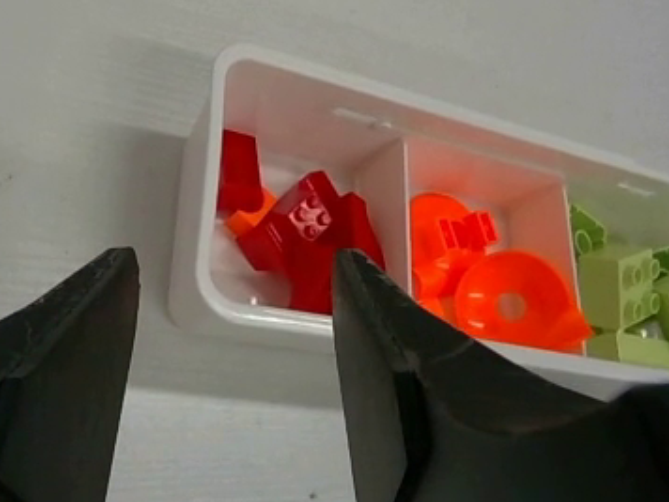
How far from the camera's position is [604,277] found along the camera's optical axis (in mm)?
342

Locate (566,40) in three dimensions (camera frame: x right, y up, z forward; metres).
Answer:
(0.139, 0.127, 0.443)

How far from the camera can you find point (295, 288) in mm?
279

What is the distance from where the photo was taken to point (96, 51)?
0.288m

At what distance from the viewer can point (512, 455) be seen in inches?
1.91

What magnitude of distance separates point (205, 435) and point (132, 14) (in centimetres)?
17.5

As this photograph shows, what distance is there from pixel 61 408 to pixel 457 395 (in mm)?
51

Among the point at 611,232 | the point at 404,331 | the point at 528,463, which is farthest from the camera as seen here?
the point at 611,232

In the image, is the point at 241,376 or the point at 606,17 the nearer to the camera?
the point at 241,376

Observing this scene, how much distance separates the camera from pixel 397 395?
84 millimetres

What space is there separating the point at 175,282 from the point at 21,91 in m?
0.096

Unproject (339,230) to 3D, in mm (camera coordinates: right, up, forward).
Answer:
(1, 9, 291)

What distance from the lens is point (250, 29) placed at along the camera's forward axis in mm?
330

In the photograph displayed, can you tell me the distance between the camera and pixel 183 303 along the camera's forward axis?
0.248 m

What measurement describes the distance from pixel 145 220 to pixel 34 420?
20.2cm

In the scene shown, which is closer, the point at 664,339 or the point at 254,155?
the point at 254,155

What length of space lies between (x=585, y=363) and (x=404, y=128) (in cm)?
11.1

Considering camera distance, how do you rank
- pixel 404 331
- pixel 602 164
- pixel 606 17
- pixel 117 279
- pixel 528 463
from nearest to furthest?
pixel 528 463, pixel 404 331, pixel 117 279, pixel 602 164, pixel 606 17

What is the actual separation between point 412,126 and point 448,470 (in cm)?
24.0

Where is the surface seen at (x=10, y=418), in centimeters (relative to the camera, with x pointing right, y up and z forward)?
(-3.4, -1.8, 7.6)

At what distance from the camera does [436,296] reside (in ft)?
1.067

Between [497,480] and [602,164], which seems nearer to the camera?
[497,480]

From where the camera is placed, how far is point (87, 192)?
270mm
